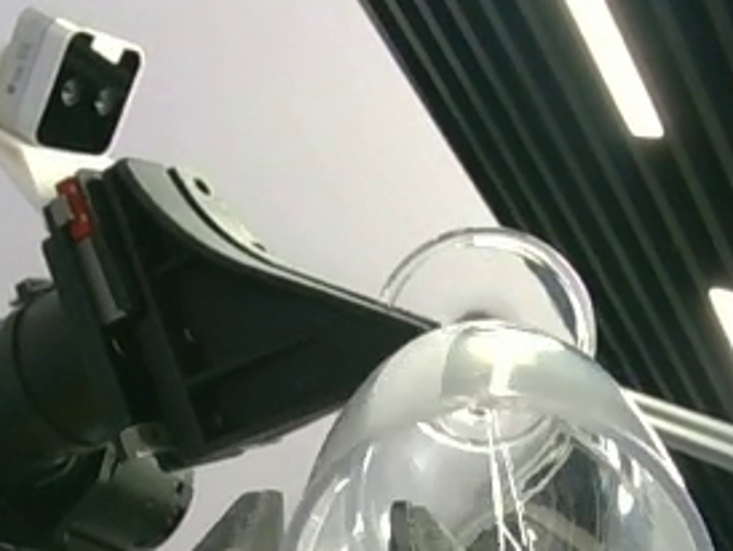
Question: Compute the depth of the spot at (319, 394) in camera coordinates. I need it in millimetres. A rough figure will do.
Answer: around 320 mm

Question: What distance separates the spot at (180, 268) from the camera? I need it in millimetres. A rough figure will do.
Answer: around 330 mm

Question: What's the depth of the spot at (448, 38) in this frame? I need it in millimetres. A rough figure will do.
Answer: around 3169 mm

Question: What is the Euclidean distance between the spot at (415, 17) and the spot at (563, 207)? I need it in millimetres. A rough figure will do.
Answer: around 734 mm

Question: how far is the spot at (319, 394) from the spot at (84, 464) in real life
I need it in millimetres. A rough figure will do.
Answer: around 133 mm

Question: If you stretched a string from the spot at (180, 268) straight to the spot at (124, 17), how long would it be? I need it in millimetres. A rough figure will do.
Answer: around 526 mm

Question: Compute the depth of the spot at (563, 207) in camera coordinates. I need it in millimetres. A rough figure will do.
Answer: around 3342 mm

